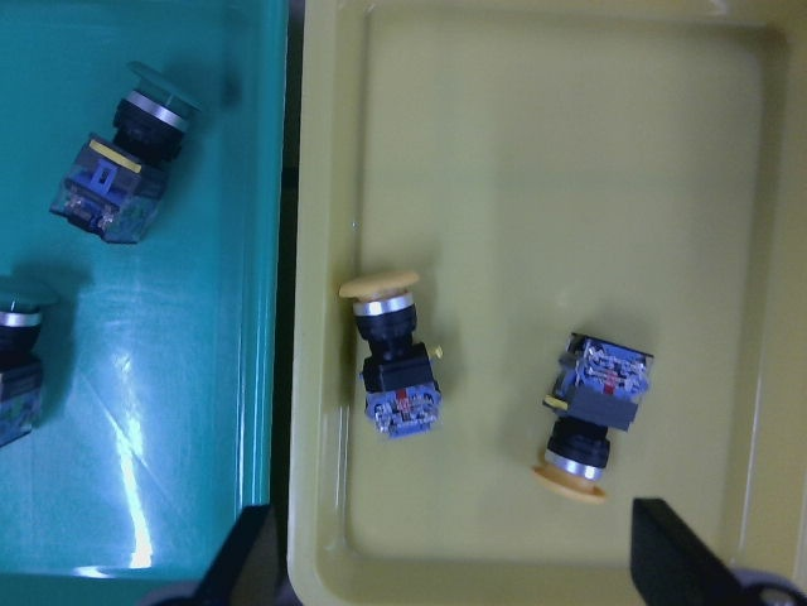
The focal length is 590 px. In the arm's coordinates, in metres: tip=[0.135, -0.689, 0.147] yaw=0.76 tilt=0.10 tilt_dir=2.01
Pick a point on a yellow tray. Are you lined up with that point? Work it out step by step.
Yellow tray: pixel (586, 167)
Going straight down, the gripper lands at: (424, 422)
Offset right in the picture ~ 0.087 m
Offset up in the picture ~ 0.122 m
Picture right, in the arm's axes = (cos(yaw), sin(yaw)) = (cos(0.76), sin(0.76)) = (0.725, 0.689)
Picture up, in the arm's axes = (-sin(yaw), cos(yaw)) = (-0.689, 0.725)
Move = offset right * picture right + offset up * picture up = 0.087 * (0.725, 0.689) + 0.122 * (-0.689, 0.725) = (-0.021, 0.148) m
Target = tip + move = (0.135, -0.689) + (-0.021, 0.148) = (0.114, -0.541) m
Distance to move = sqrt((-0.021)**2 + 0.148**2) = 0.149 m
Lined up (within 0.02 m)? 0.149 >= 0.02, so no
